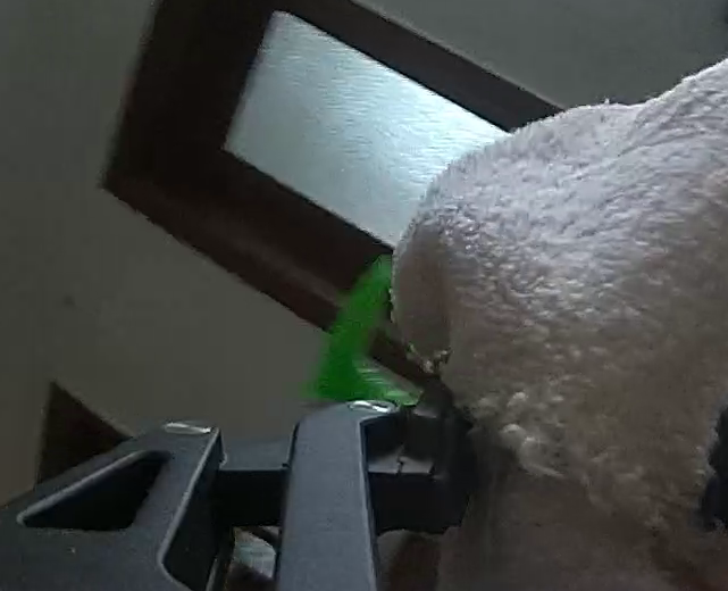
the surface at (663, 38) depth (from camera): 65.1 in
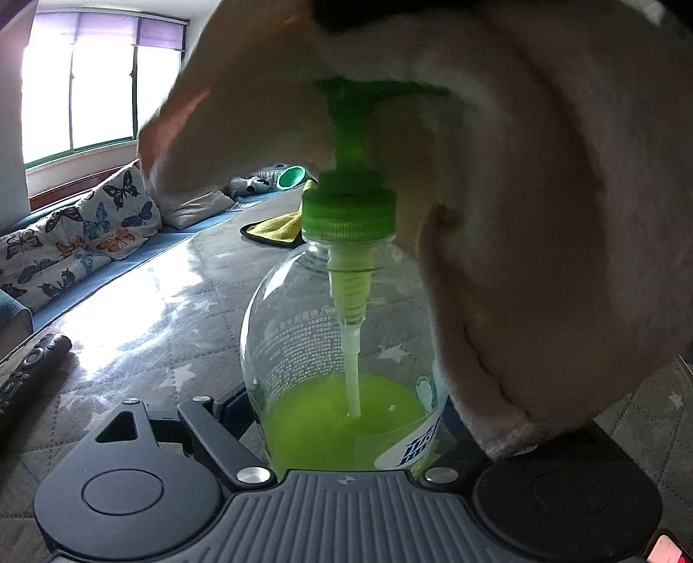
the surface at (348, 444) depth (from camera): 3.5 in
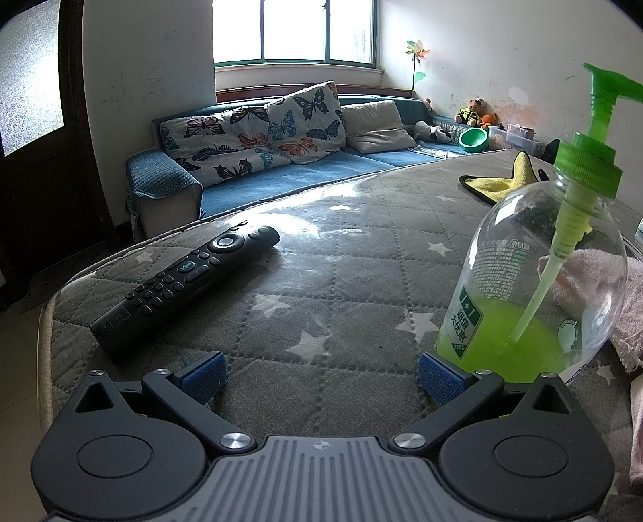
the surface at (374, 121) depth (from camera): 69.4 in
